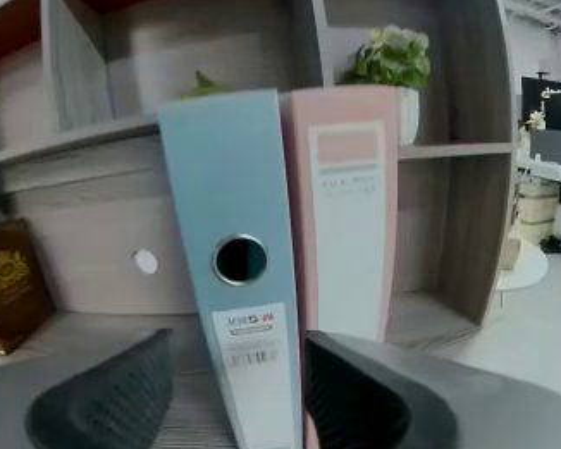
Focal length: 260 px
Am I right that the pink binder at 350,226 is closer to the camera than the spot at pixel 246,36, or not? Answer yes or no.
=> Yes.
At which pixel can you see a potted plant, and how far away, in cm?
=> 393,55, 25.7 cm
Give the pixel coordinates of the brown book.
=> 2,284
